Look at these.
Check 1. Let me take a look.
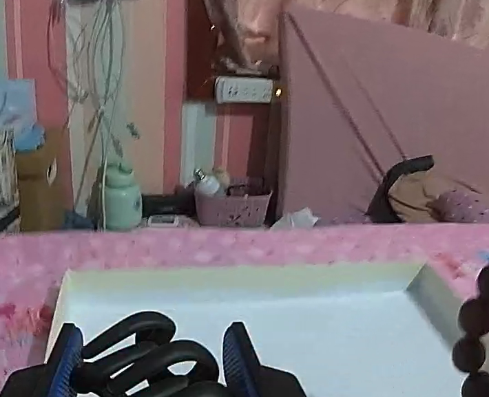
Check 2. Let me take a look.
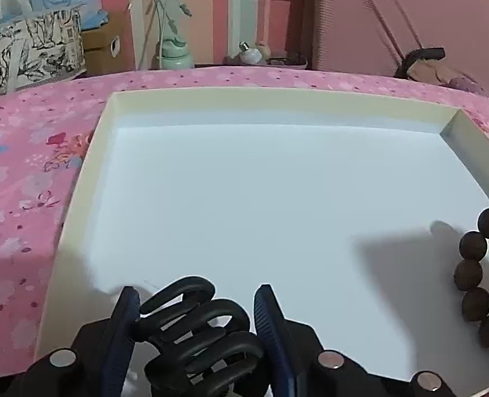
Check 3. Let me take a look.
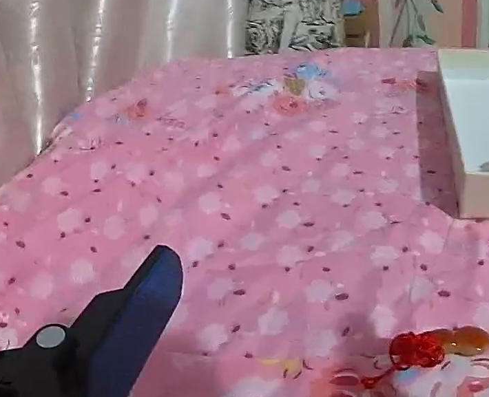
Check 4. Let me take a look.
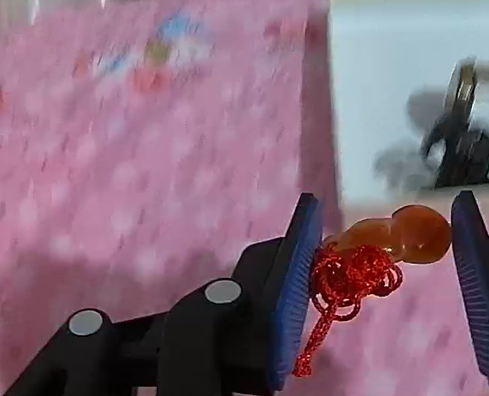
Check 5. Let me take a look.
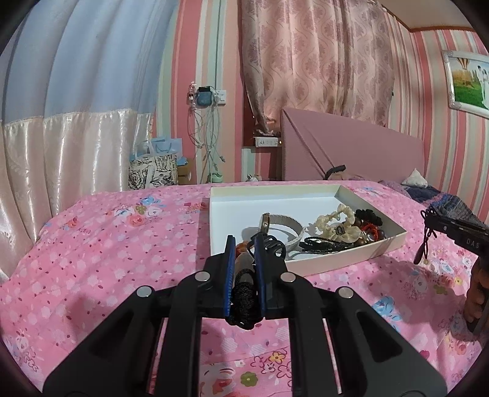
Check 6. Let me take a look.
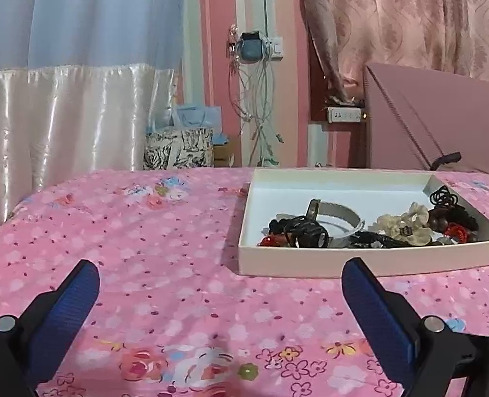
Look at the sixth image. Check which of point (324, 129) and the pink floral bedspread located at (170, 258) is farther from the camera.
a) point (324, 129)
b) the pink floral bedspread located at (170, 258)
a
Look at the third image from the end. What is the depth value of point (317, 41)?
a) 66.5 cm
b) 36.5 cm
b
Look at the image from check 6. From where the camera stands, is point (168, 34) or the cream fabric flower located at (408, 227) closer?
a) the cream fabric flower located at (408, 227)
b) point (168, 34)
a
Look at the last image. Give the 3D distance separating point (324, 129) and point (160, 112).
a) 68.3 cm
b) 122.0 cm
a
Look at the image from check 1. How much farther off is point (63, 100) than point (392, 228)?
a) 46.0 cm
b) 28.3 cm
a
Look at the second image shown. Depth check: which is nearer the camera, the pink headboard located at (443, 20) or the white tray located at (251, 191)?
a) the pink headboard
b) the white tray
b
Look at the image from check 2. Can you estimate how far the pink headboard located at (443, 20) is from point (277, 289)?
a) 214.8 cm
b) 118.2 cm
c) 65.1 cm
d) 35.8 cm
b
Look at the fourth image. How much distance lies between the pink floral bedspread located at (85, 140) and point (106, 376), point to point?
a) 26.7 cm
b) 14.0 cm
a
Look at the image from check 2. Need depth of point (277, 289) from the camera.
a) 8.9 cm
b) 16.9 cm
b
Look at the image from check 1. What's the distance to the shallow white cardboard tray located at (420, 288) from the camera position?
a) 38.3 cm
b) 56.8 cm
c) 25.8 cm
a
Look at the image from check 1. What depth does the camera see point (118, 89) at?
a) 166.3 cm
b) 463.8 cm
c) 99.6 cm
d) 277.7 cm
c
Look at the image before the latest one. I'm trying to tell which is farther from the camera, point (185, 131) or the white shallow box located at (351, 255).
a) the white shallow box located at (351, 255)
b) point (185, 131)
b
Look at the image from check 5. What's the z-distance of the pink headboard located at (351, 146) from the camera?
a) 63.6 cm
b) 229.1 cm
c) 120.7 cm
c
